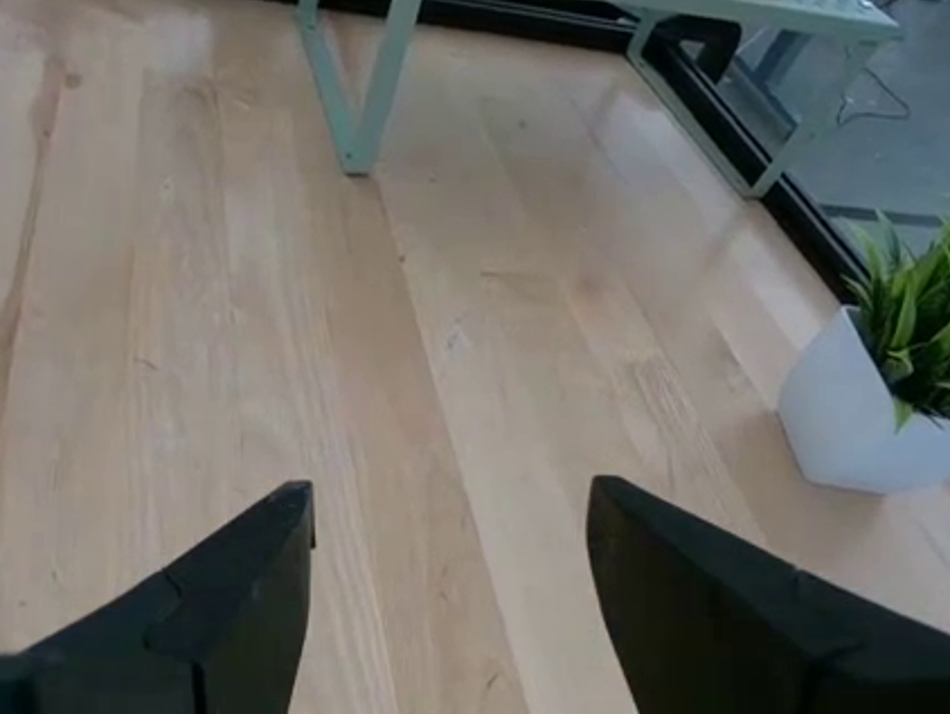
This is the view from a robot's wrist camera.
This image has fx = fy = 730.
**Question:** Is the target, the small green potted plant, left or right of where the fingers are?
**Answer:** Right, that's it.

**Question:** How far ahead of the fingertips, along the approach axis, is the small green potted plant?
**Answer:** I'd say 17.6 cm.

